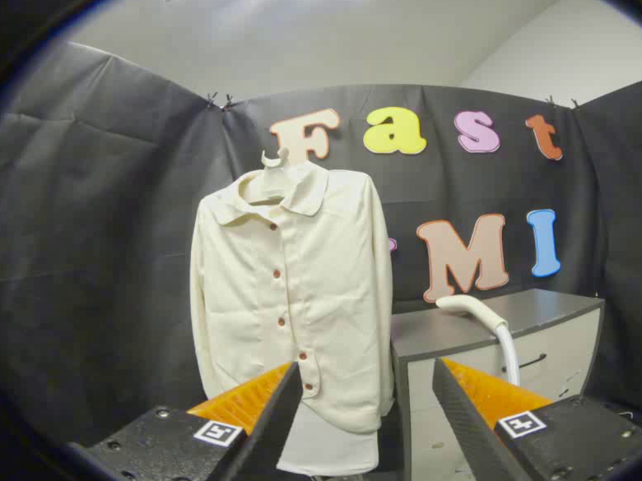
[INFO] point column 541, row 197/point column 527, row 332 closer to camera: point column 527, row 332
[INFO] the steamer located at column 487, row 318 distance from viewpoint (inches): 17.2
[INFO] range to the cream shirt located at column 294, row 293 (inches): 19.6
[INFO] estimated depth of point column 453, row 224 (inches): 33.7
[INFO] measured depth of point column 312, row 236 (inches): 20.1
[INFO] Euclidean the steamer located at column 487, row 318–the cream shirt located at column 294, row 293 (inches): 15.2
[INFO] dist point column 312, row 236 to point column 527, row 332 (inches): 18.9
